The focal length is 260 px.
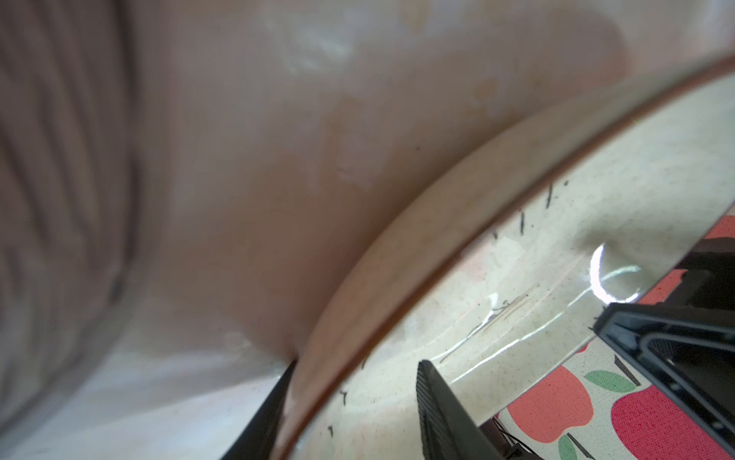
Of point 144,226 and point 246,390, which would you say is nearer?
point 144,226

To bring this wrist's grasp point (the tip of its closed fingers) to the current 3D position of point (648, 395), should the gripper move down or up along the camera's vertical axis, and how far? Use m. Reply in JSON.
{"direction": "down", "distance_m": 0.207}

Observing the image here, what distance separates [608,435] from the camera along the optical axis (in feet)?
1.49

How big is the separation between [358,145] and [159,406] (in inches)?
3.51

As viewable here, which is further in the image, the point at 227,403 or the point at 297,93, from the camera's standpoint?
the point at 227,403

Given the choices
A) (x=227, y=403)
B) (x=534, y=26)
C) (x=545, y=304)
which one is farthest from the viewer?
(x=545, y=304)

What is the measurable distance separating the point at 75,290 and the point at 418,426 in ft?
0.54

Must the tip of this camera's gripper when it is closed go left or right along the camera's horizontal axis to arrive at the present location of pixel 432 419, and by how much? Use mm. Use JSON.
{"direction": "right", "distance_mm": 22}

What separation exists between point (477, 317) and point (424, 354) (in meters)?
0.03

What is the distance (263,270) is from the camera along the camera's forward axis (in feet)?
0.20

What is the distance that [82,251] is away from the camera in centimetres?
4.1

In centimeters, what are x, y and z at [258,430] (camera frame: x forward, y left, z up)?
(6.3, 2.5, -4.7)

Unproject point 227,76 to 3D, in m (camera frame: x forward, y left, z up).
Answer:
(0.036, 0.019, 0.019)

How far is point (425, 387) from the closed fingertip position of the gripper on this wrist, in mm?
24

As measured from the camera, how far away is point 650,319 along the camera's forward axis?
3.81 inches

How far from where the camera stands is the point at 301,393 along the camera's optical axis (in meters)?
0.06

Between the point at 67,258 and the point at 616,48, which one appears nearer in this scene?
the point at 67,258

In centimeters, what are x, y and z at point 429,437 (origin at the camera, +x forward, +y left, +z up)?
(8.1, -2.1, -6.3)

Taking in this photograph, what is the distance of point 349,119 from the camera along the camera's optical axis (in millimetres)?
48

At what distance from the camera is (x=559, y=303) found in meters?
0.14

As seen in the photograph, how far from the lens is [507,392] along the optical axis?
15.0 centimetres

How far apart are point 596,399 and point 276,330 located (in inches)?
25.85

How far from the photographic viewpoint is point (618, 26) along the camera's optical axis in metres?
0.07

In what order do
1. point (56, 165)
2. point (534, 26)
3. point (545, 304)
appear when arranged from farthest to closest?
point (545, 304) → point (534, 26) → point (56, 165)

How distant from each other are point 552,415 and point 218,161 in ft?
2.43

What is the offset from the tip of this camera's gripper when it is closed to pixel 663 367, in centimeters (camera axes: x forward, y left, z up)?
(0.5, -11.7, 0.0)

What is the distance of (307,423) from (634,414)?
645 mm
